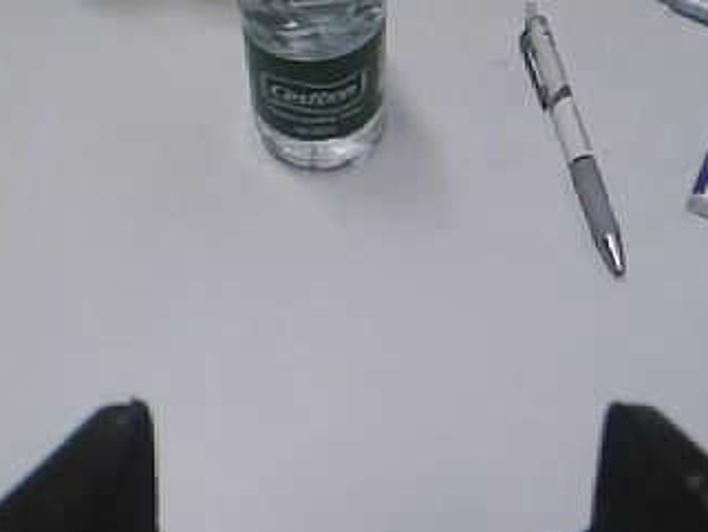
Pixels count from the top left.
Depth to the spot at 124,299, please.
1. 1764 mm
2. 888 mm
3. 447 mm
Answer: 3
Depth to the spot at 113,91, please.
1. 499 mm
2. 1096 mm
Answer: 1
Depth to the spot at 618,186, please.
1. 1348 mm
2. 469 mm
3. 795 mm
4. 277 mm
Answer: 2
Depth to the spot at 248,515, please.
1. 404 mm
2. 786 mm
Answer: 1
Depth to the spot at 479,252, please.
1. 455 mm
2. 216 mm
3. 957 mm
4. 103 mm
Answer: 1
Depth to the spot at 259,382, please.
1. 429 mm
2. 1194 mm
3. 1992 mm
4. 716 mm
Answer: 1
